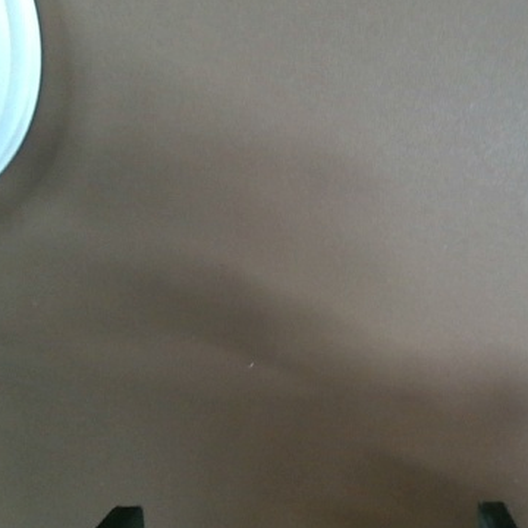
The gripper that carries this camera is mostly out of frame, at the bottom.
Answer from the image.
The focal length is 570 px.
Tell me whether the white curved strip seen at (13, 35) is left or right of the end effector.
For the white curved strip seen at (13, 35), it's left.
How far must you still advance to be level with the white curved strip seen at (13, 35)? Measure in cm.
Estimated 6.1 centimeters.
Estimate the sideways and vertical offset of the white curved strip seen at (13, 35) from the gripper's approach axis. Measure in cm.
The alignment correction needed for the white curved strip seen at (13, 35) in the gripper's frame is 11.6 centimeters left and 15.8 centimeters up.
